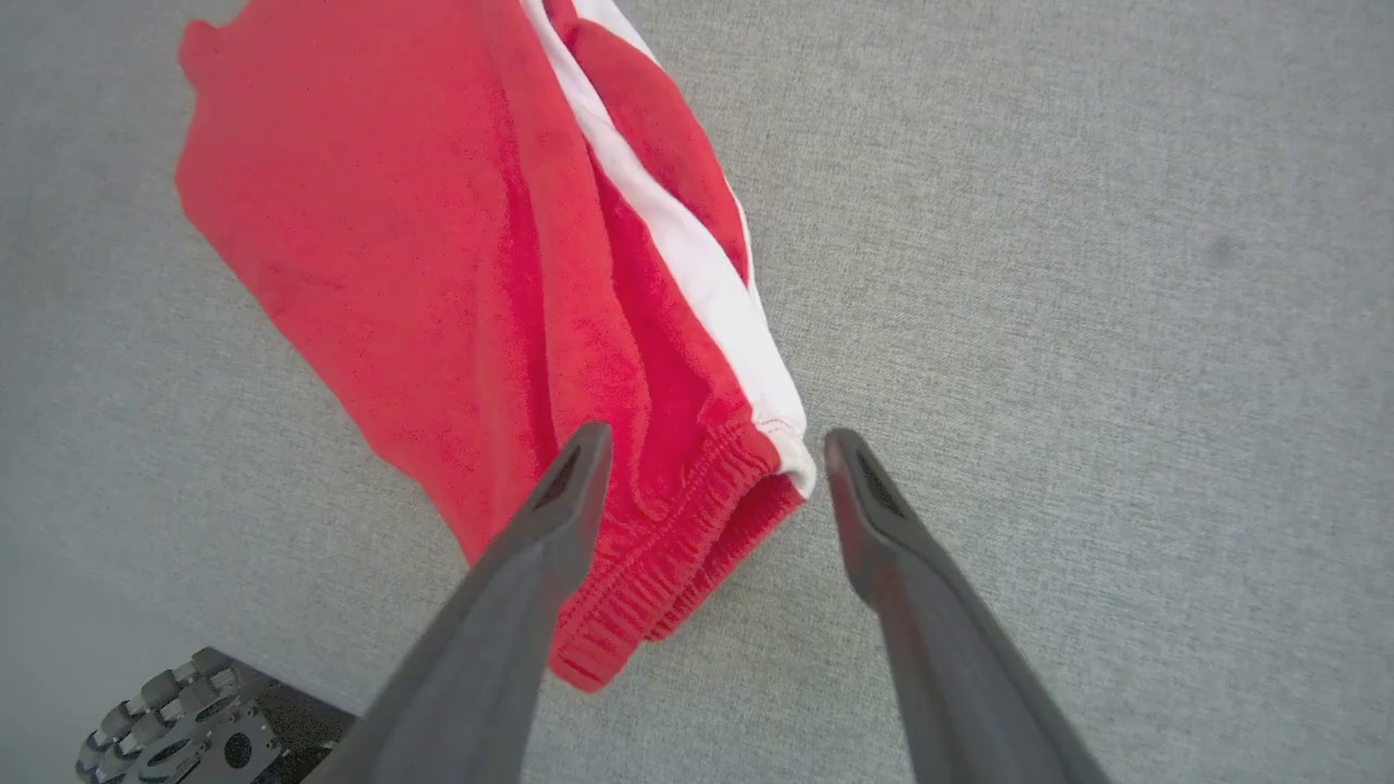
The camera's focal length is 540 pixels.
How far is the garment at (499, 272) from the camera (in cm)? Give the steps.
Real size ≈ 16.3 cm
Endpoints: (340, 400), (693, 118)
Size in the image = sqrt((693 - 340)^2 + (400 - 118)^2) = 452 px
Distance from the camera = focal length * real size / size in the image = 540 * 16.3 / 452 = 19.5 cm
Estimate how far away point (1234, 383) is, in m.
0.15
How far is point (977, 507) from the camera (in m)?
0.16
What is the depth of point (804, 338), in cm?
17.2
